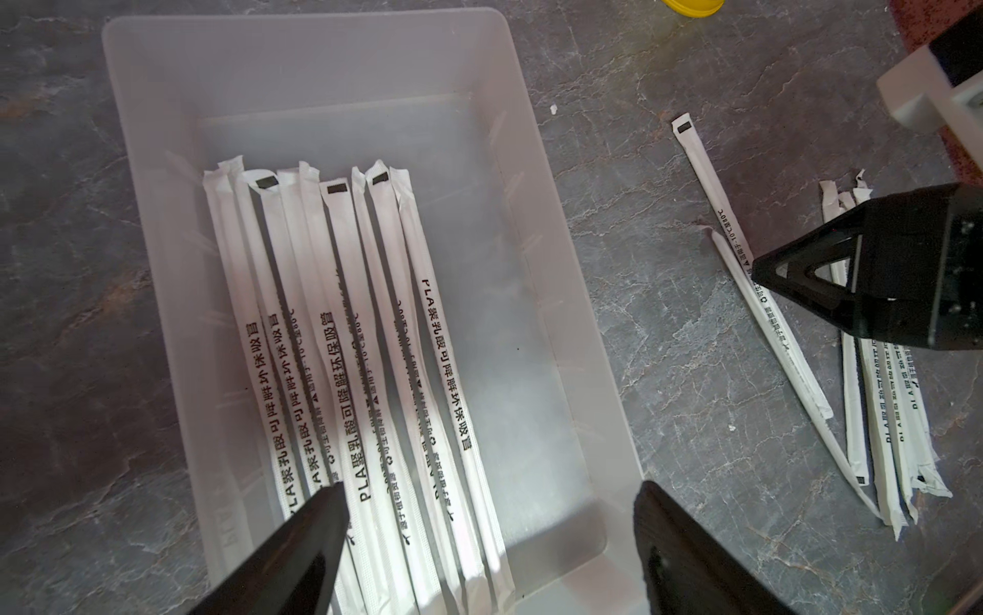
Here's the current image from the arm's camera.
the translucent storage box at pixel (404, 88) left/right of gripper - left
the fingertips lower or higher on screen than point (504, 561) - higher
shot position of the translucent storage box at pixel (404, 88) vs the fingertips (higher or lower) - higher
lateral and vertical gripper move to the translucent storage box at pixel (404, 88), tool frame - left: 5.0cm; up: 10.3cm
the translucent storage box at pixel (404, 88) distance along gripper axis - 18.1cm
